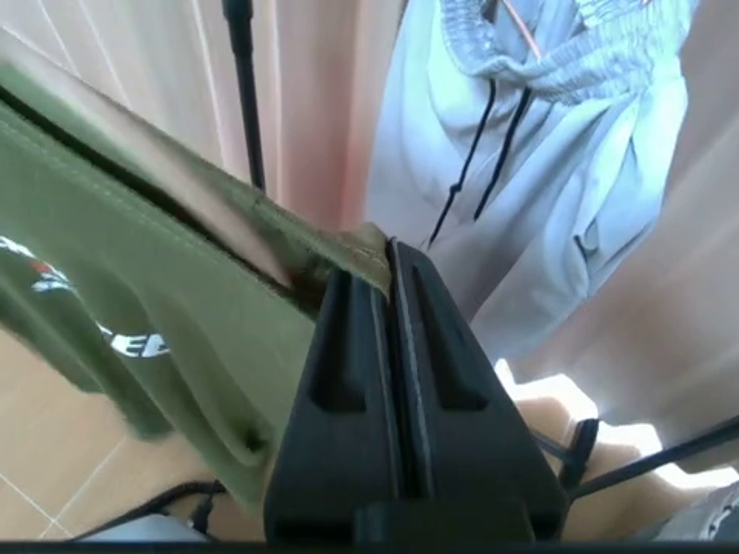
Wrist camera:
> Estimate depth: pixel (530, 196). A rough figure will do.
38 centimeters
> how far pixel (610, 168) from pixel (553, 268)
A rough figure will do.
8 centimeters
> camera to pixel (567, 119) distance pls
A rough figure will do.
33 centimeters
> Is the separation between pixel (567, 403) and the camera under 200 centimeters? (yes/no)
Yes
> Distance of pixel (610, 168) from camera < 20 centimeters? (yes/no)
No
